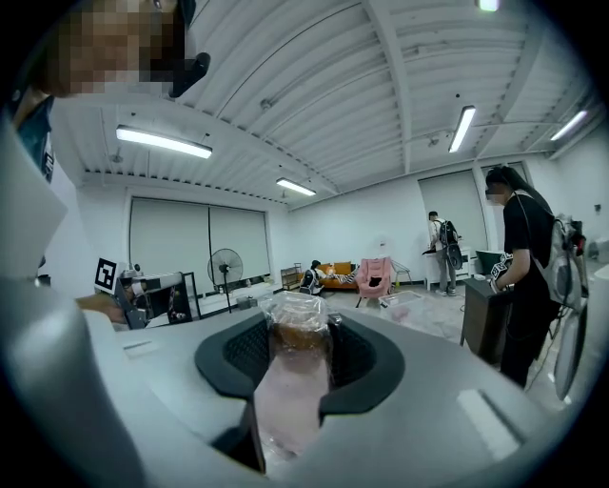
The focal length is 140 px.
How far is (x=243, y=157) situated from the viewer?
2.215 metres

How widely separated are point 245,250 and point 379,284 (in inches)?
138.63

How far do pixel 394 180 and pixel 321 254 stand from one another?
302.1 cm

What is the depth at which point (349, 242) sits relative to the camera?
13.154 feet

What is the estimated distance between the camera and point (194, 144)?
128.4 cm

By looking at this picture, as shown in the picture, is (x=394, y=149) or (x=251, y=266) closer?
(x=394, y=149)

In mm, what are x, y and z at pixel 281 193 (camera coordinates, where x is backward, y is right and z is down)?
(-4131, -638, -1441)

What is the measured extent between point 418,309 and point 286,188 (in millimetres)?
3910

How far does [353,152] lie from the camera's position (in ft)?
7.904

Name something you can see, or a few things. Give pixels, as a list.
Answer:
- container [291,405]

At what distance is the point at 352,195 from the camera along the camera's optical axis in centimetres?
395.9

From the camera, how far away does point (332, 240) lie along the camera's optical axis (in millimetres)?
4321

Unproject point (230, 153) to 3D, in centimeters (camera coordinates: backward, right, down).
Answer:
(-204.2, -119.7, -146.0)

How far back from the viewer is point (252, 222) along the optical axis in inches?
169.79

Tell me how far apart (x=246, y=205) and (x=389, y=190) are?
155.69 inches

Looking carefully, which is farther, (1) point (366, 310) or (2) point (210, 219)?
(2) point (210, 219)

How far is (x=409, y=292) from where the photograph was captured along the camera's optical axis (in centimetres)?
208.1

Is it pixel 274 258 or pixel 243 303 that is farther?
pixel 274 258
